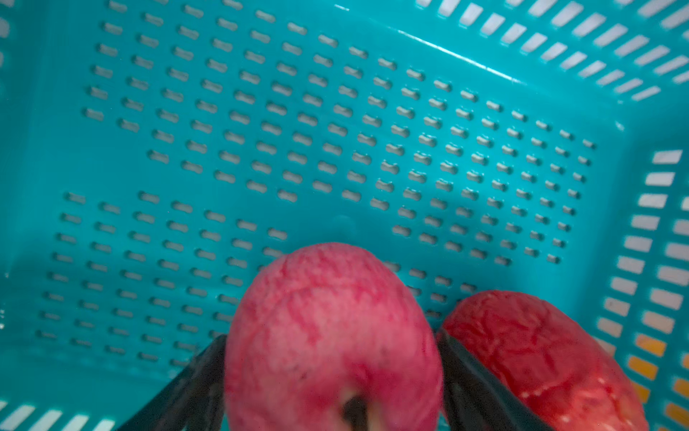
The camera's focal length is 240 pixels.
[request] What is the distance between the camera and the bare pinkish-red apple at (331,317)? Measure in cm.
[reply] 5.9
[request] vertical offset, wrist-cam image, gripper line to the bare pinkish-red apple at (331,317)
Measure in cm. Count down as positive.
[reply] -4.0
